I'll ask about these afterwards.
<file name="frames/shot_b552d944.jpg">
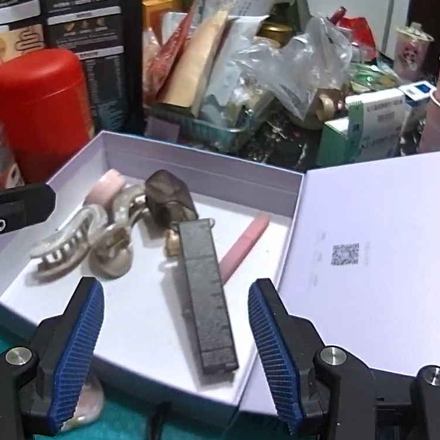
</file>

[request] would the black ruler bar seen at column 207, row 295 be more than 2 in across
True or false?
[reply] false
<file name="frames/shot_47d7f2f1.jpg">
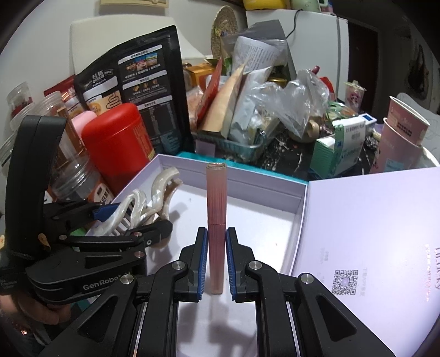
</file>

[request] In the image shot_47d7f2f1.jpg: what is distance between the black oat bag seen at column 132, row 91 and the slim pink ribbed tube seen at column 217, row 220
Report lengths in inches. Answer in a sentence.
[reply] The distance separating the black oat bag seen at column 132, row 91 and the slim pink ribbed tube seen at column 217, row 220 is roughly 10.9 in.
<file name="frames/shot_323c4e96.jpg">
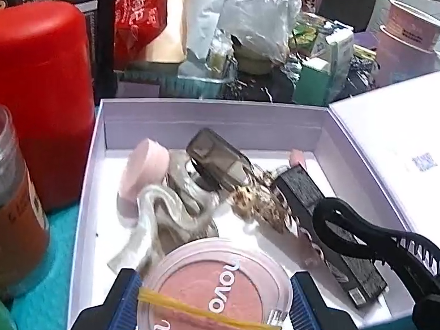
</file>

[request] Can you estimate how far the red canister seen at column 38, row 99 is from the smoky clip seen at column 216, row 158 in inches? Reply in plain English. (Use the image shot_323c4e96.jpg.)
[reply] Straight-line distance, the smoky clip seen at column 216, row 158 to the red canister seen at column 38, row 99: 5.6 in.
